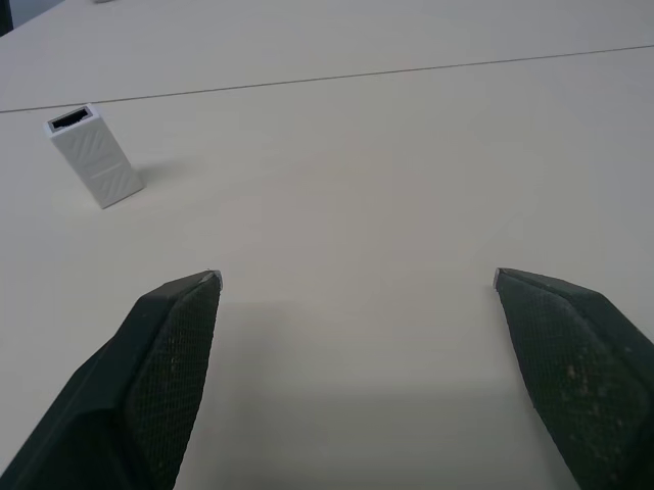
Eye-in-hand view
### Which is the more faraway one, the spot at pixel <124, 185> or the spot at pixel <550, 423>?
spot at pixel <124, 185>

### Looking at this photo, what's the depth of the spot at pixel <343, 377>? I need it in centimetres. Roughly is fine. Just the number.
10

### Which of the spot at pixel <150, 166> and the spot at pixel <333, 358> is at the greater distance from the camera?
spot at pixel <150, 166>

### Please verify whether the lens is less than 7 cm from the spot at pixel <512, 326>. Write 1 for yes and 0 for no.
0

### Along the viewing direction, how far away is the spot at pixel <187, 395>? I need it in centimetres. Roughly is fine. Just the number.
8

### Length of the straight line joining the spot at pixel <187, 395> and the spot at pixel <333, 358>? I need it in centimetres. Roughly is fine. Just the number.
4

